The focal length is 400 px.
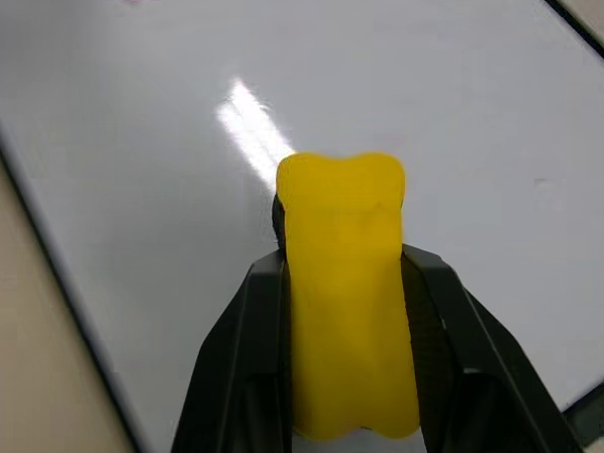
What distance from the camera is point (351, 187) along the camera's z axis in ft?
0.314

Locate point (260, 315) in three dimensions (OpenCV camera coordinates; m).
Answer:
(-0.007, 0.016, 0.070)

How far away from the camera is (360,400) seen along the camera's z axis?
0.080 meters

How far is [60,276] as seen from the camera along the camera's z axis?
0.369 feet

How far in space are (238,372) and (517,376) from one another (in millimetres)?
43

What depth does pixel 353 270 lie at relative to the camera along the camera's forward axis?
87mm

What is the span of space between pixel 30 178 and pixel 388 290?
110 mm

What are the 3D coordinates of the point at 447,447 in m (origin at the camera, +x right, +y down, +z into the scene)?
(0.026, 0.039, 0.069)

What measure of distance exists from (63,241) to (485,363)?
0.113m

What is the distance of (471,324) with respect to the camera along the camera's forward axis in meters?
0.067

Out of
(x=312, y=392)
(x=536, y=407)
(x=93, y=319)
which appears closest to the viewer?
(x=536, y=407)

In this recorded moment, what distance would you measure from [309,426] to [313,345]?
1.6 cm

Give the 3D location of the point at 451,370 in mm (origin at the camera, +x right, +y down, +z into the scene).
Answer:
(24, 23, 63)

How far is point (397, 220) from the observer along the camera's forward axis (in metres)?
0.095

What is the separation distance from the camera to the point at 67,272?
0.113 meters

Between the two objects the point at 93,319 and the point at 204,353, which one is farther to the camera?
the point at 93,319

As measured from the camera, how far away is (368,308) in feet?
0.278

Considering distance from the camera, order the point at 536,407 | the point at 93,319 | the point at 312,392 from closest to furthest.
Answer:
the point at 536,407
the point at 312,392
the point at 93,319

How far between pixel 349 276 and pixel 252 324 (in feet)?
0.089

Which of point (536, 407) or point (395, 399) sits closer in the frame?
point (536, 407)

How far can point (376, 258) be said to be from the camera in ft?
0.293

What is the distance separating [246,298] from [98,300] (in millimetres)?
59
